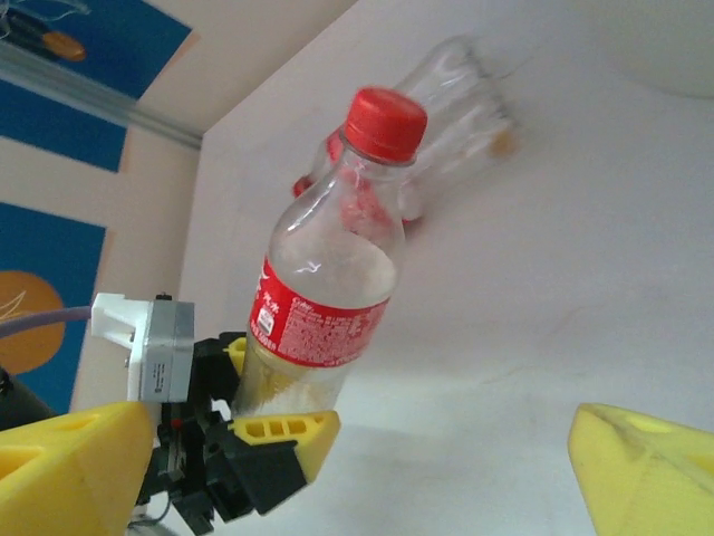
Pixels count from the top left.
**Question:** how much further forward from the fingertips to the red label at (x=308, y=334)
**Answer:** 99 millimetres along the approach axis.

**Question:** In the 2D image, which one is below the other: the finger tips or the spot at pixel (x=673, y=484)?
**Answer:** The spot at pixel (x=673, y=484) appears below the finger tips in the 2D image.

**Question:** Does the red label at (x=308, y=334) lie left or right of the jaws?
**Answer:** Easy: left.

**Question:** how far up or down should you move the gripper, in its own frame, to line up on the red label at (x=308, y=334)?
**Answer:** Move 47 millimetres down.

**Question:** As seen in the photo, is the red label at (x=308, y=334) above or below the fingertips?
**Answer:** In the photo, the red label at (x=308, y=334) is above the fingertips.

